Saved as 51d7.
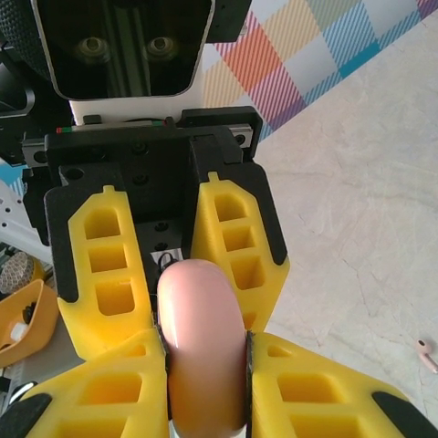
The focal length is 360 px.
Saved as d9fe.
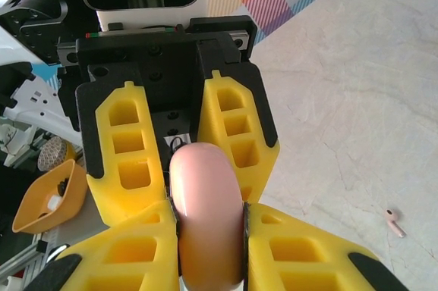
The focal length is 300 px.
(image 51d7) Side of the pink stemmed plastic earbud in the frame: right.
